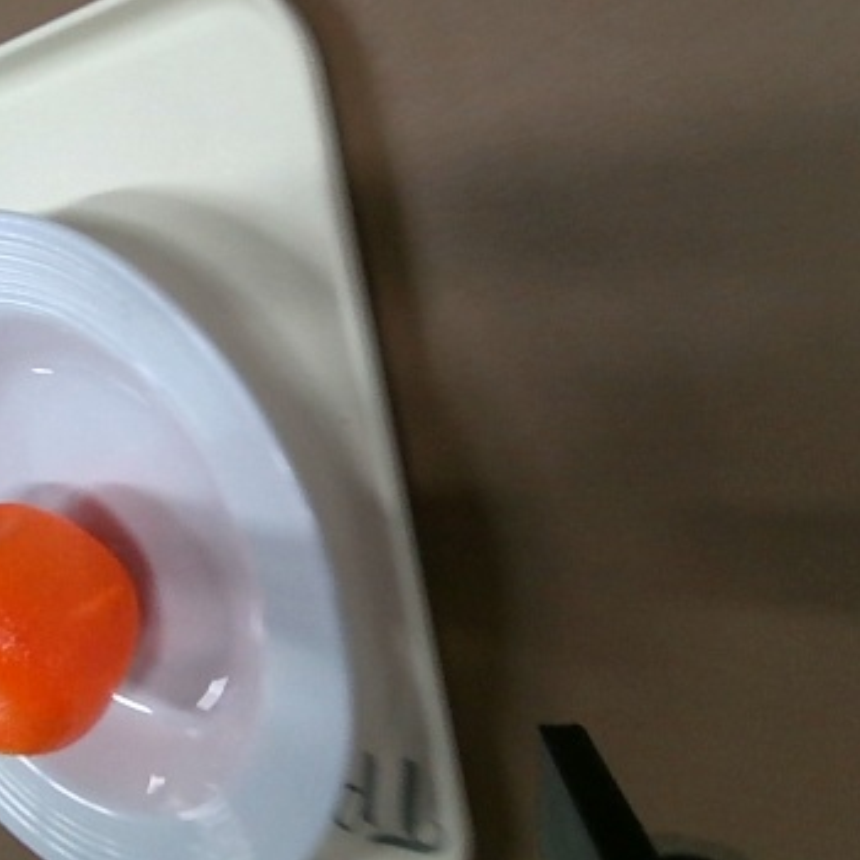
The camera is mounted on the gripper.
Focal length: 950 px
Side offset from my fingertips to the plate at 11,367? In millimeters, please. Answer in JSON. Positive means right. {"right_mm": -87}
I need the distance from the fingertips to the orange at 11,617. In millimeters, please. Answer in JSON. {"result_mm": 114}
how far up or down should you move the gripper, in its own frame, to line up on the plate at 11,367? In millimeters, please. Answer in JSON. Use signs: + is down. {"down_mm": -52}
